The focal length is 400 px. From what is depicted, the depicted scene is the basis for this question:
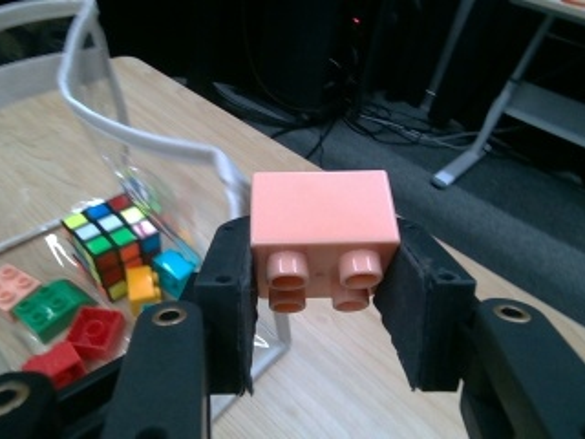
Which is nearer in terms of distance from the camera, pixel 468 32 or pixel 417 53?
pixel 468 32

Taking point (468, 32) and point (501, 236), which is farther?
point (468, 32)

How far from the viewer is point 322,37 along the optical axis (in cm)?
153.7

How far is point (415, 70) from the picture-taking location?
2.056m

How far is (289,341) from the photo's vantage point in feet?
1.064

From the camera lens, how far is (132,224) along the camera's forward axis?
0.321 meters

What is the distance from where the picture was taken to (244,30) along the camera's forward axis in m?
1.560

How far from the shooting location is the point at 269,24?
154.6 centimetres

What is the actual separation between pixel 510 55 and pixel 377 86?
65.6 centimetres

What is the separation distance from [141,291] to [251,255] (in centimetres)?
25.4

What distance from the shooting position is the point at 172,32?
1.646 meters

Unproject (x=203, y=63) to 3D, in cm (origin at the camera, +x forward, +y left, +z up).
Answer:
(164.2, 36.9, 64.9)

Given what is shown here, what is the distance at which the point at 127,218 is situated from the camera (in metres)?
0.323

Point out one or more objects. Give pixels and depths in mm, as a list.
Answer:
- colour cube (112, 240): 304 mm
- salmon-pink toy brick (322, 227): 86 mm

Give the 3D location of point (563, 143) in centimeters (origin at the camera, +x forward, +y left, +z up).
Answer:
(183.1, -124.0, 34.7)

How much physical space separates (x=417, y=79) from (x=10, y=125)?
198.8 centimetres

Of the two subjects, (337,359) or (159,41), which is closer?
(337,359)

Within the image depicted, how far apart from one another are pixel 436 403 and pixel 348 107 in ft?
5.605
